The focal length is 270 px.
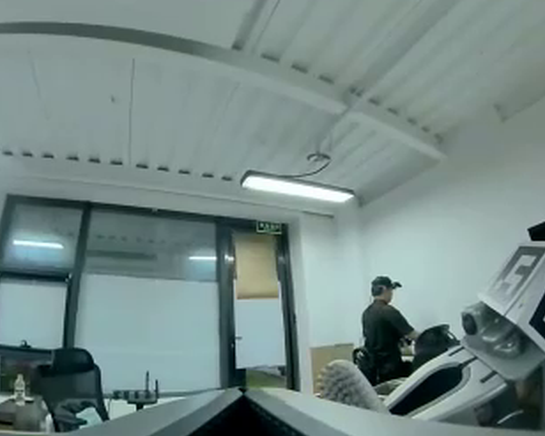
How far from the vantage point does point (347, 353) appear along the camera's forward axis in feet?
10.288

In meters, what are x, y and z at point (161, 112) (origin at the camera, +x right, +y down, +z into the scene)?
(-0.923, -0.920, 2.126)

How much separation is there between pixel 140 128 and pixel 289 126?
136.9 centimetres

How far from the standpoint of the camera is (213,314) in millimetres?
2869

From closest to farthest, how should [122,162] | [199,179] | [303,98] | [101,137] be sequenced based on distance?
[303,98]
[101,137]
[122,162]
[199,179]

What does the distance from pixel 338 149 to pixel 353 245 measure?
1462mm

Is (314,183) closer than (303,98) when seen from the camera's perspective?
No

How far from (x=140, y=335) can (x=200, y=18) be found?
2.753 metres

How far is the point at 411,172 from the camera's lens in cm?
318.2

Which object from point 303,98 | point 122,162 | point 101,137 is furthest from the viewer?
point 122,162

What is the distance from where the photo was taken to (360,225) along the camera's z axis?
387.0cm

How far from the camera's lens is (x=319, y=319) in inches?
127.41

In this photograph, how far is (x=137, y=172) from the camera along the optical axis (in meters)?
2.709

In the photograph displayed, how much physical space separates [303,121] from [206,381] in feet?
9.353

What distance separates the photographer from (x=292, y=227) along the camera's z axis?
147.65 inches

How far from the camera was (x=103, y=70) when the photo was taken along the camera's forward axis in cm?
162.7

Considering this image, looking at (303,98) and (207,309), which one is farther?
(207,309)

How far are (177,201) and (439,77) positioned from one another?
9.536ft

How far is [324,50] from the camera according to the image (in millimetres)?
1833

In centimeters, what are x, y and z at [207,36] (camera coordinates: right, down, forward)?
(-31.5, -95.3, 125.3)

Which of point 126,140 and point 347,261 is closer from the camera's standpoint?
point 126,140

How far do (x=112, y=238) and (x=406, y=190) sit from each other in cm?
356.1

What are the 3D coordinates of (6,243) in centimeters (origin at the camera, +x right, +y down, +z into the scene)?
(-284.6, 18.7, 208.1)
